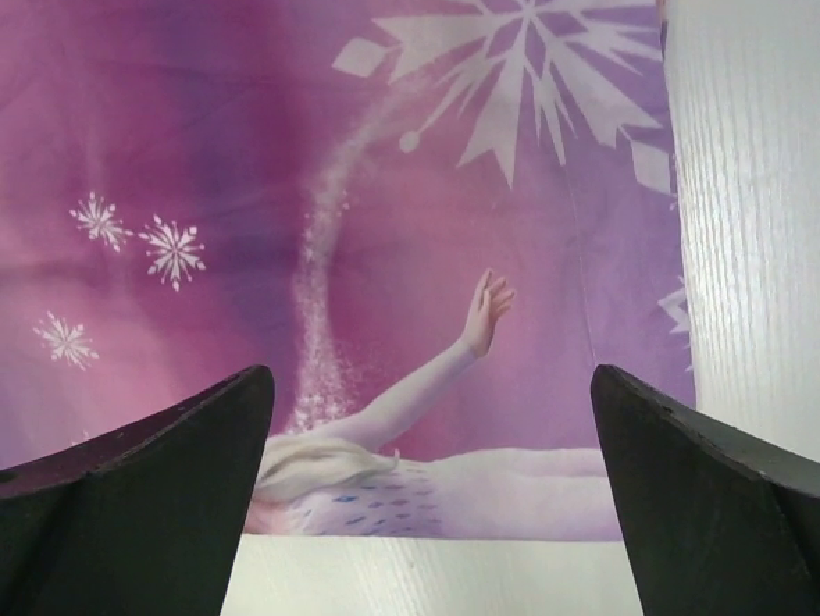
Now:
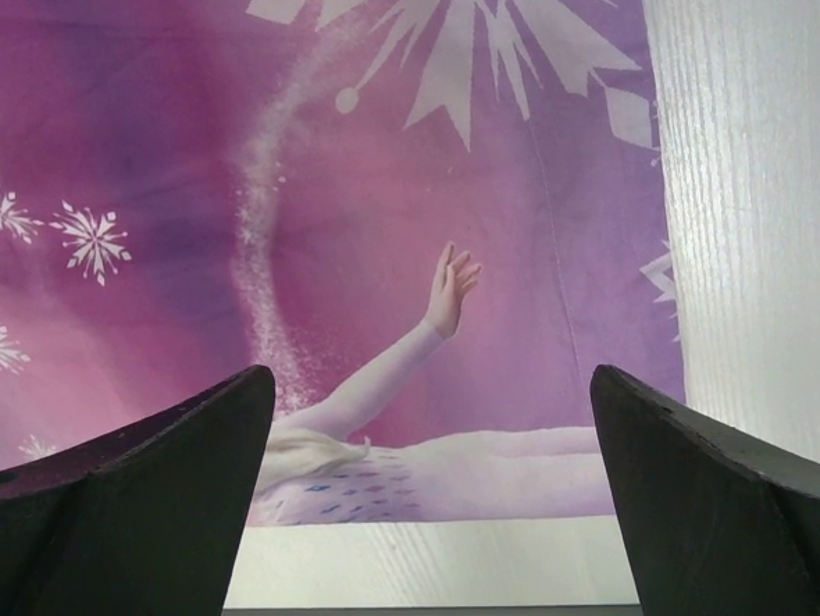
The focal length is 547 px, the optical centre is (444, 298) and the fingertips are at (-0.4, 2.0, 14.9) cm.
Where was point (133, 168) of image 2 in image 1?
[219, 189]
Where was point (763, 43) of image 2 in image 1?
[768, 113]
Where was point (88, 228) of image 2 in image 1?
[171, 240]
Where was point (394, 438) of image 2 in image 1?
[422, 452]
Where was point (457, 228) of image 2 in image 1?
[496, 257]
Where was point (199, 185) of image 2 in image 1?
[273, 207]
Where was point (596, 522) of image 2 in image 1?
[610, 548]
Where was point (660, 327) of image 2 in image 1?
[675, 356]
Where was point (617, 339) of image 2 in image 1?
[635, 366]
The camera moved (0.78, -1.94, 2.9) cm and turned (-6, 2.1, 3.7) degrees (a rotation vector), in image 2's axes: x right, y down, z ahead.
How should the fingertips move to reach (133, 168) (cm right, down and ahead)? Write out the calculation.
Match in image 1: (219, 189)
Lens distortion: small
Corrected for the turn = (219, 189) rotated by (6, -2.1, -3.7) degrees = (180, 142)
Disparity in x = 180 − 133 = 47 px
Pixels from centre = 180 − 444 = -264 px
Depth = (focal length × move right − pixels from centre × move ahead) ÷ disparity = (547 × 0.78 − (-264) × 2.9) ÷ 47 = (426.66 − (-765.6)) ÷ 47 = 1192.26 ÷ 47 = 25.4 cm
Right of the camera ≈ -14.7 cm
Down from the camera ≈ -6.1 cm
Offset = (right, down, depth) − fingertips = (-14.7, -6.1, 25.4) − (-0.4, 2.0, 14.9) = (-14.3, -8.1, 10.5) cm
If I closed now, would that point be between the fingertips? no
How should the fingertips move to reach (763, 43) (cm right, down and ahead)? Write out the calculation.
Match in image 1: (768, 113)
Lens distortion: small
Corrected for the turn = (768, 113) rotated by (6, -2.1, -3.7) degrees = (740, 30)
Disparity in x = 740 − 763 = -23 px
Pixels from centre = 740 − 444 = 296 px
Depth = (focal length × move right − pixels from centre × move ahead) ÷ disparity = (547 × 0.78 − 296 × 2.9) ÷ (-23) = (426.66 − 858.4) ÷ (-23) = -431.74 ÷ (-23) = 18.8 cm
Right of the camera ≈ 11.2 cm
Down from the camera ≈ -8.8 cm
Offset = (right, down, depth) − fingertips = (11.2, -8.8, 18.8) − (-0.4, 2.0, 14.9) = (11.6, -10.8, 3.9) cm
If I closed now, would that point be between the fingertips? no
